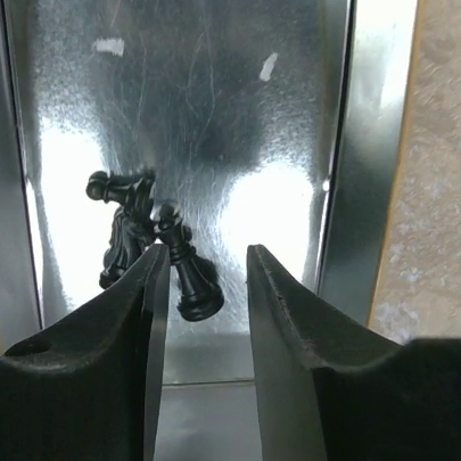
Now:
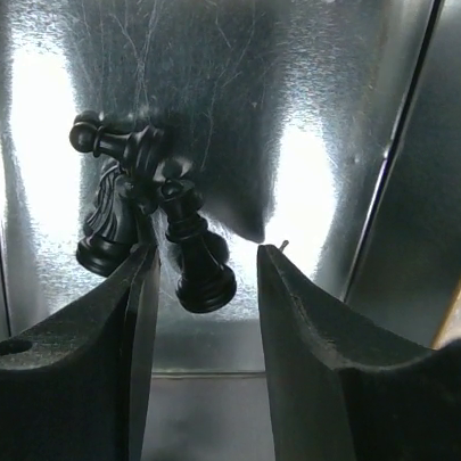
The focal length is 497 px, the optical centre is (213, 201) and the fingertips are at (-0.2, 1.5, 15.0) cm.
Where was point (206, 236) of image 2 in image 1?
[196, 260]
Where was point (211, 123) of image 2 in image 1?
[190, 173]
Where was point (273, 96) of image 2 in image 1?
[235, 149]
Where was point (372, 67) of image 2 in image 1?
[306, 123]
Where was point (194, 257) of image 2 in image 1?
[188, 276]
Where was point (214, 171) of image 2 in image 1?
[197, 210]
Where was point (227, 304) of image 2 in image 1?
[218, 312]
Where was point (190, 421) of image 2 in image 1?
[195, 426]
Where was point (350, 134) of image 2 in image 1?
[297, 174]
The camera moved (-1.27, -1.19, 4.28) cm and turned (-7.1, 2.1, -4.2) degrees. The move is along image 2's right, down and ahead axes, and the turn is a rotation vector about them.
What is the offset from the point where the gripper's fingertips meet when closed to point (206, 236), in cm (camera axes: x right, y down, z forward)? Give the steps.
Match in image 1: (196, 260)
Lens distortion: small
Corrected for the turn = (196, 260) rotated by (7.1, -2.1, 4.2) degrees = (176, 196)
Shift in y = 196 - 236 = -40 px
Pixels from centre = 196 - 201 = -5 px
Depth = (focal length * move down - pixels from centre * move ahead) / shift = (497 * (-1.19) - (-5) * 4.28) / (-40) = (-591.43 - (-21.4)) / (-40) = -570.03 / (-40) = 14.3 cm
Right of the camera = (x - centre x) * depth / focal length = (206 - 213) * 14.3 / 497 = -0.2 cm
Down from the camera = (y - centre y) * depth / focal length = (236 - 201) * 14.3 / 497 = 1.0 cm
From the fingertips = (right, down, depth) - fingertips = (-0.2, 1.0, 14.3) - (-0.2, 1.5, 15.0) = (0.0, -0.5, -0.7) cm
Between the fingers? yes
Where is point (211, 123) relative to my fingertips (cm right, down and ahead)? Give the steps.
Match in image 1: (190, 173)
Lens distortion: small
Corrected for the turn = (190, 173) rotated by (7.1, -2.1, 4.2) degrees = (176, 108)
Shift in x = 176 - 211 = -35 px
Pixels from centre = 176 - 213 = -37 px
Depth = (focal length * move right - pixels from centre * move ahead) / shift = (497 * (-1.27) - (-37) * 4.28) / (-35) = (-631.19 - (-158.36)) / (-35) = -472.83 / (-35) = 13.5 cm
Right of the camera = (x - centre x) * depth / focal length = (211 - 213) * 13.5 / 497 = -0.1 cm
Down from the camera = (y - centre y) * depth / focal length = (123 - 201) * 13.5 / 497 = -2.1 cm
From the fingertips = (right, down, depth) - fingertips = (-0.1, -2.1, 13.5) - (-0.2, 1.5, 15.0) = (0.1, -3.6, -1.5) cm
Between the fingers? no
